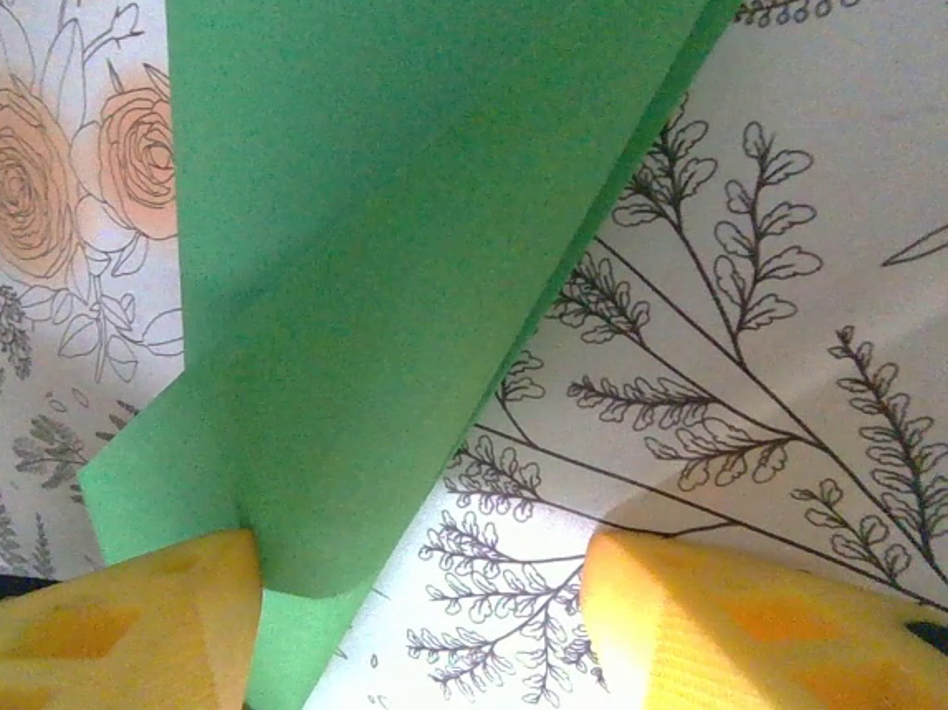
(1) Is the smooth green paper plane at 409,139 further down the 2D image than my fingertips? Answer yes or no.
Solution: no
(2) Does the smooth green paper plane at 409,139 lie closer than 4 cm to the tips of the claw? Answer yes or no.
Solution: no
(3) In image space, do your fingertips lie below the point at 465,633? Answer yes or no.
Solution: no
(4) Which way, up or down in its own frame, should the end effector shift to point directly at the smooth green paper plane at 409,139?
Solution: up
